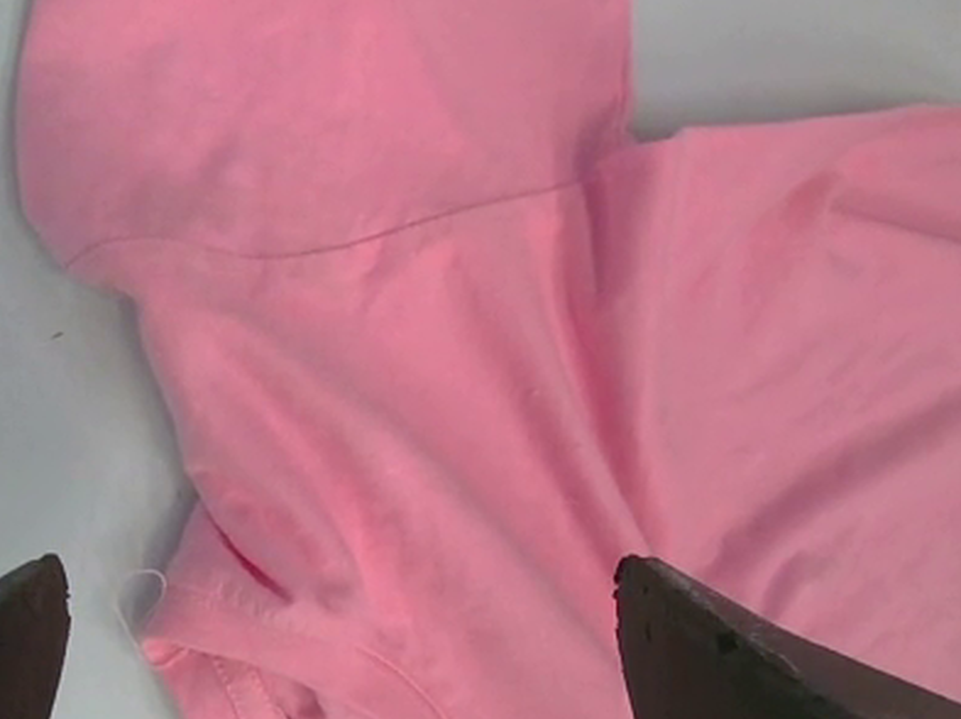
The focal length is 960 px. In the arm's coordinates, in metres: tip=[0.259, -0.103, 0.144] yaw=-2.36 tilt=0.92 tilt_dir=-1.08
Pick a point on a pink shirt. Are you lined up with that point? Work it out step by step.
Pink shirt: pixel (588, 363)
Going straight down, the gripper lands at: (190, 529)
Offset right in the picture ≈ 0.135 m
Offset up in the picture ≈ 0.049 m
Picture right, in the arm's axes = (cos(yaw), sin(yaw)) = (cos(-2.36), sin(-2.36)) = (-0.710, -0.704)
Picture up, in the arm's axes = (-sin(yaw), cos(yaw)) = (0.704, -0.710)
Move = offset right × picture right + offset up × picture up = 0.135 × (-0.710, -0.704) + 0.049 × (0.704, -0.710) = (-0.061, -0.130) m
New position = tip + move = (0.259, -0.103) + (-0.061, -0.130) = (0.198, -0.233) m
Length of the move = √((-0.061)² + (-0.130)²) = 0.144 m
Lined up (within 0.02 m)? 0.144 ≥ 0.02, so no
